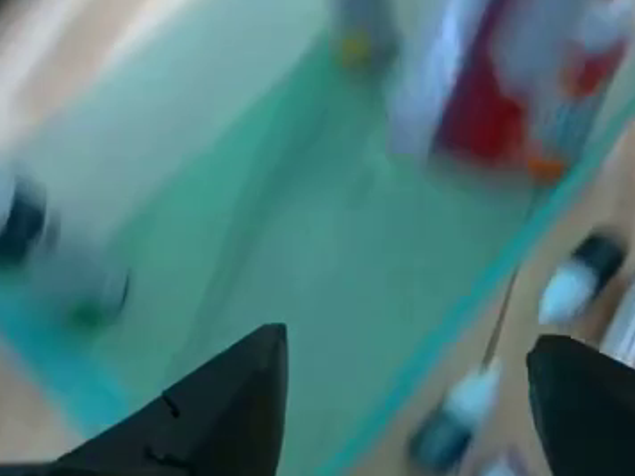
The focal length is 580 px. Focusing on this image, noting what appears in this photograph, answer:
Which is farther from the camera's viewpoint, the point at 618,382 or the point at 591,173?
the point at 591,173

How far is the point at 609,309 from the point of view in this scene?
0.24 meters

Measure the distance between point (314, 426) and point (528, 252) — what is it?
4.80 inches

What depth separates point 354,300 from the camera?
260 millimetres

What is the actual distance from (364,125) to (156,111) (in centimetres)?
11.9

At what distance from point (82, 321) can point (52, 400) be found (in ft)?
0.12

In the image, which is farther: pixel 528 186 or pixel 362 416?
pixel 528 186

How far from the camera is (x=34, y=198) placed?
0.743 feet

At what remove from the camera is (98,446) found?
2.48 inches

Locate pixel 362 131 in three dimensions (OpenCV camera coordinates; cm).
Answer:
(2.4, -5.6, 30.2)

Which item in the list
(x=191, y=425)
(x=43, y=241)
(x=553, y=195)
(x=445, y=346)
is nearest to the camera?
(x=191, y=425)

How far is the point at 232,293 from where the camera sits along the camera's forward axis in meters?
0.27

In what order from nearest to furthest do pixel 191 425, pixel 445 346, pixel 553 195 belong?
pixel 191 425 → pixel 445 346 → pixel 553 195

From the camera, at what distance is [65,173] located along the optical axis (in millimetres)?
322

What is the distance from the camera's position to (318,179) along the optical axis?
29.2 centimetres

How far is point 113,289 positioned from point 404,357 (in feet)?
0.44

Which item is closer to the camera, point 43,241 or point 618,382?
point 618,382

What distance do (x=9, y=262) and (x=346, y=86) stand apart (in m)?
0.18

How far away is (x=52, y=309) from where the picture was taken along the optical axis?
25.2 centimetres

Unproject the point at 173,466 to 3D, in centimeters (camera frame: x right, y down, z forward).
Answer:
(-1.4, 2.3, 5.8)

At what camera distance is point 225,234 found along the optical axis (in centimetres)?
28.8

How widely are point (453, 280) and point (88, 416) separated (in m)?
0.17

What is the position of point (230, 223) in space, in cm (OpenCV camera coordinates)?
(-4.2, -0.7, 29.0)
